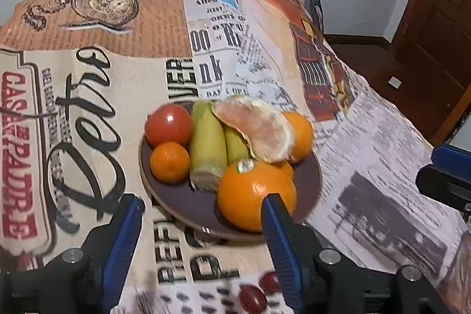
Q1. Which side of the tomato @ [169, 123], left or right from the camera's view, can a gripper come in from sideways with no risk of bumping the peeled citrus segment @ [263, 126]?
A1. left

Q2. If the peeled citrus segment and the smaller orange @ [169, 157] were packed in a box in reverse order from how the photo shows them, which side would the peeled citrus segment be on, right or left?
A2. left

